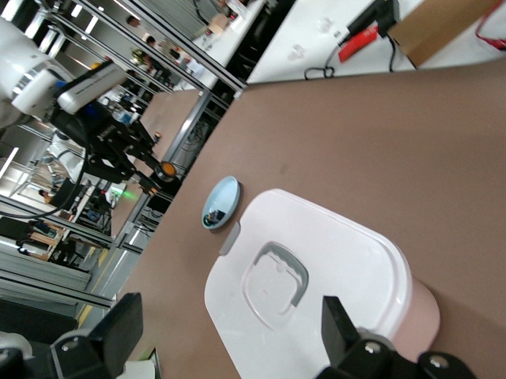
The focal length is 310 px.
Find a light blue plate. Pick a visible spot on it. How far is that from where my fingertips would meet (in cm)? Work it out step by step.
Where the fingertips would meet: pixel (234, 302), depth ≈ 16.4 cm
Light blue plate: pixel (222, 201), depth ≈ 99.6 cm
Forward = object depth − fingertip depth = 99.6 − 16.4 = 83.2 cm
Right of the fingertips ≈ -9.5 cm
Down from the fingertips ≈ -2.4 cm
Straight-line distance = √(forward² + right² + down²) = √(83.2² + (-9.5)² + (-2.4)²) = 83.8 cm
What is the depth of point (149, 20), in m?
1.170
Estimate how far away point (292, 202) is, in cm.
46.2
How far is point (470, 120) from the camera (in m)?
0.472
